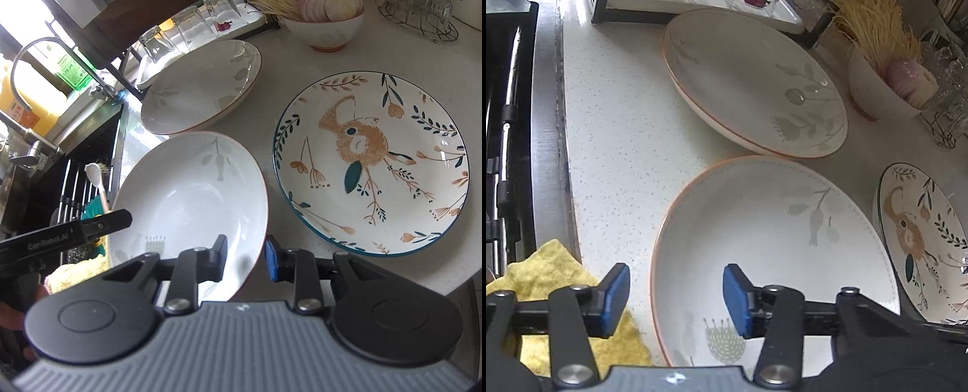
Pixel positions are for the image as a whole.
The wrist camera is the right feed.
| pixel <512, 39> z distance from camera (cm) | 25.9 |
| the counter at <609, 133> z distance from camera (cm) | 23.4 |
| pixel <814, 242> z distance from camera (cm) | 25.7 |
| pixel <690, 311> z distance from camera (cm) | 19.4 |
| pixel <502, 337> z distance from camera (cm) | 6.3 |
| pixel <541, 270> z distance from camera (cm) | 16.6 |
